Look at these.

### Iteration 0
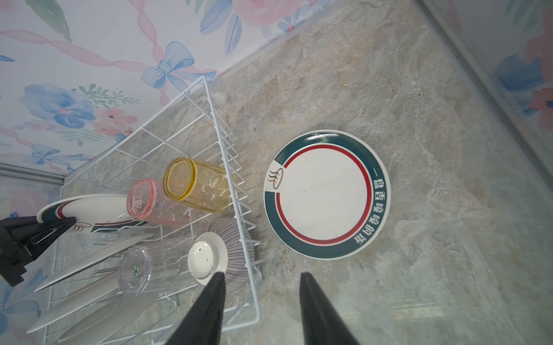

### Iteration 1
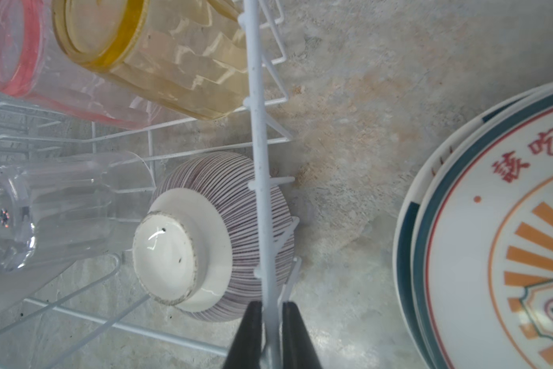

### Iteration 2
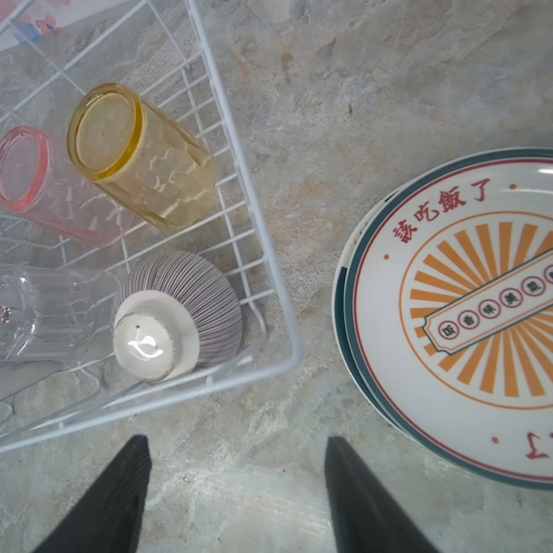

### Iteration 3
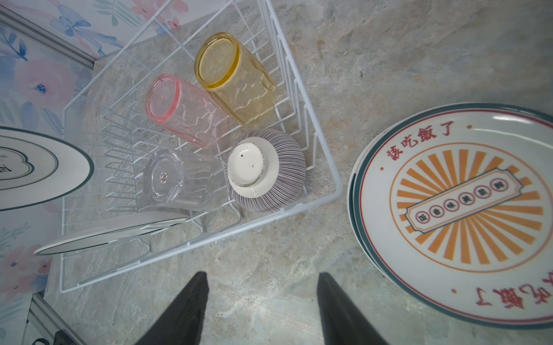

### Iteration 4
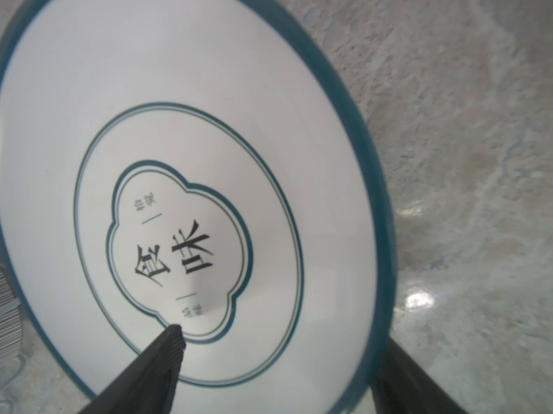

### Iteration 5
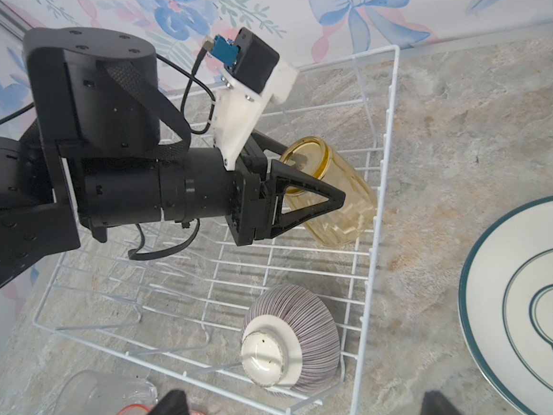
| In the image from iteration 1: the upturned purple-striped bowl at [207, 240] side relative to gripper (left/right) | Left. |
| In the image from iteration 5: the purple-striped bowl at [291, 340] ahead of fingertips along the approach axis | 6.4 inches. |
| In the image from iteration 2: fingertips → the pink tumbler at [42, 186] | 9.1 inches. |
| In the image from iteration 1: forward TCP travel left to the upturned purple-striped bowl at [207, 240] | 1.8 inches. |
